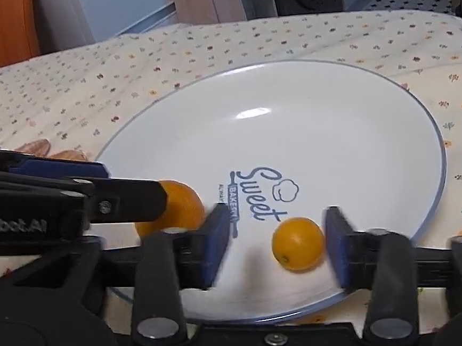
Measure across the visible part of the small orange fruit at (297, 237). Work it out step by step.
Physical size ~ 2.6 cm
Edges: (297, 217), (297, 271)
Apparent size = 271 - 217 = 54 px
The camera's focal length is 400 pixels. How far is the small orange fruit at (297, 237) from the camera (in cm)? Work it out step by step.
Depth = focal length * physical size / apparent size = 400 * 2.6 / 54 = 19.3 cm
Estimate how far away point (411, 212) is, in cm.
17.3
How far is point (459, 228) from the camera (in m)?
0.18
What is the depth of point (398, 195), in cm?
19.6
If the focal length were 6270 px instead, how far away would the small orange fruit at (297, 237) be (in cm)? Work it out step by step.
Depth = focal length * physical size / apparent size = 6270 * 2.6 / 54 = 301.9 cm
